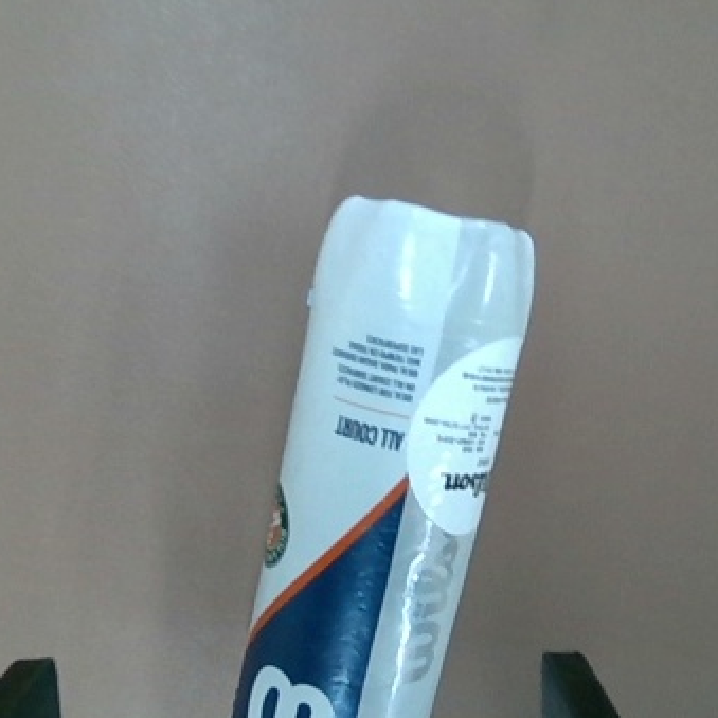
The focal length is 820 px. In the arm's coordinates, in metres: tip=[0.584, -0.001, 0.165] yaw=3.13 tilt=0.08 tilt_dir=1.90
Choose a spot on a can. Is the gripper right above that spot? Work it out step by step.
Can: at (392, 519)
Going straight down, the gripper lands at: (309, 489)
Error right in the image ≈ 0.027 m
Error up in the image ≈ -0.009 m
Image right, in the arm's axes = (cos(yaw), sin(yaw)) = (cos(3.13), sin(3.13)) = (-1.000, 0.012)
Image up, in the arm's axes = (-sin(yaw), cos(yaw)) = (-0.012, -1.000)
Move = error right * image right + error up * image up = 0.027 * (-1.000, 0.012) + (-0.009) * (-0.012, -1.000) = (-0.027, 0.009) m
Target = tip + move = (0.584, -0.001) + (-0.027, 0.009) = (0.557, 0.008) m
Distance to move = sqrt((-0.027)^2 + 0.009^2) = 0.028 m
Lined up (within 0.02 m)? 0.028 >= 0.02, so no
